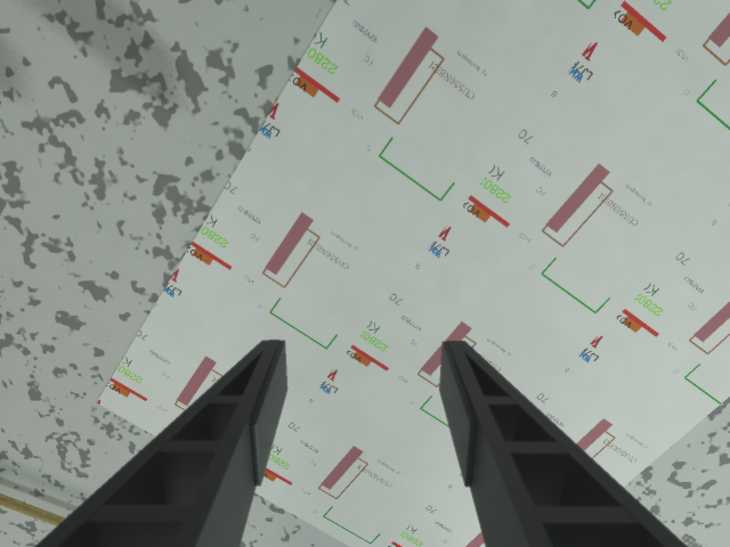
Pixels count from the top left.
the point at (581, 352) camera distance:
0.20 metres
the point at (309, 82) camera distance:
0.17 metres
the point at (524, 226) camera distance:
0.18 metres
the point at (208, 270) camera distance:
0.19 metres
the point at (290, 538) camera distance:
0.24 metres
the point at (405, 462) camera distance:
0.22 metres
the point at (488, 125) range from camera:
0.17 metres
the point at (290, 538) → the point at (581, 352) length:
0.16 metres
